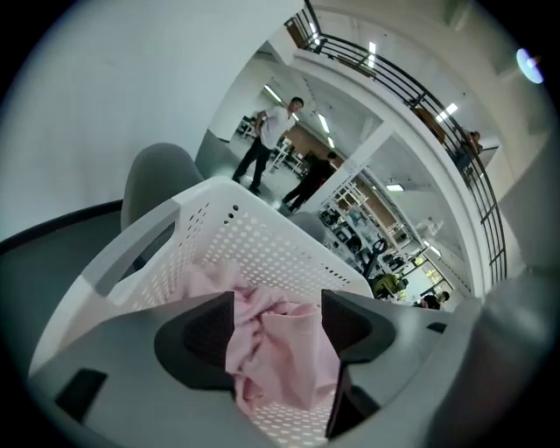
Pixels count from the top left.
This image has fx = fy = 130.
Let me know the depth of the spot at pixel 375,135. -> roughly 1.70 meters
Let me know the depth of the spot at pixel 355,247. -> roughly 2.58 meters
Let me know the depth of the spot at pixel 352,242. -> roughly 2.61 meters
